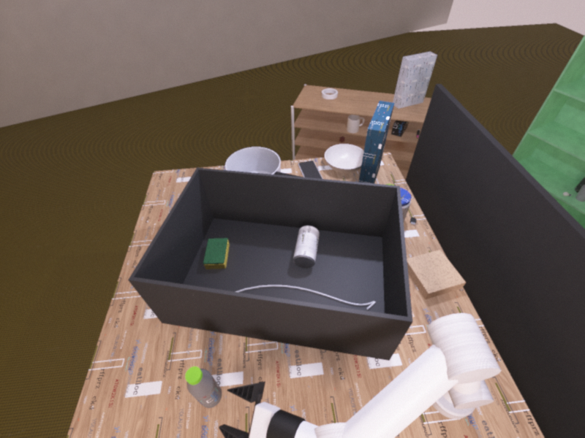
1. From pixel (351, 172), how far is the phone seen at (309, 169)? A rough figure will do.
About 7 in.
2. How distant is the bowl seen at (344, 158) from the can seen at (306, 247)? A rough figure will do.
I get 22 in.
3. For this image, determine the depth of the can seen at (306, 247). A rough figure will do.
Roughly 36 in from the viewpoint.
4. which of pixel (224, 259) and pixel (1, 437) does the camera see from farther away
It's pixel (1, 437).
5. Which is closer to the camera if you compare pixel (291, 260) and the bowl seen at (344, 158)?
Pixel (291, 260).
